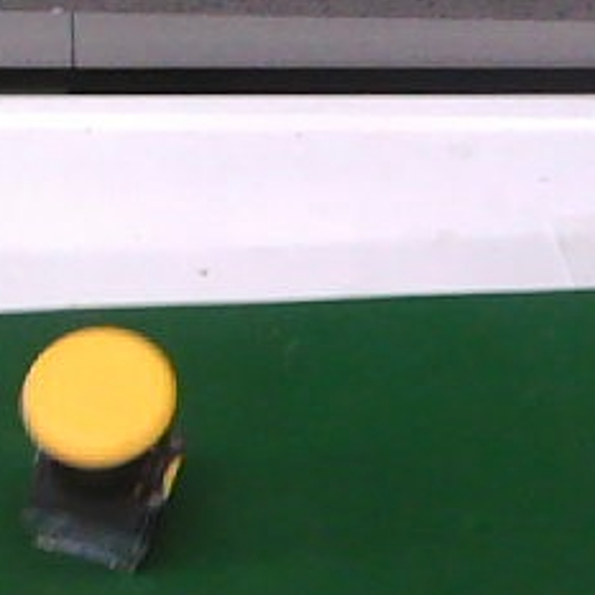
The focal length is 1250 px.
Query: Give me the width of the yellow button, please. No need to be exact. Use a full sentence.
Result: For the yellow button, the width is 4 cm.
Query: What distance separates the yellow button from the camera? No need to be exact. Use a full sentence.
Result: The yellow button sits 31 cm from the camera.
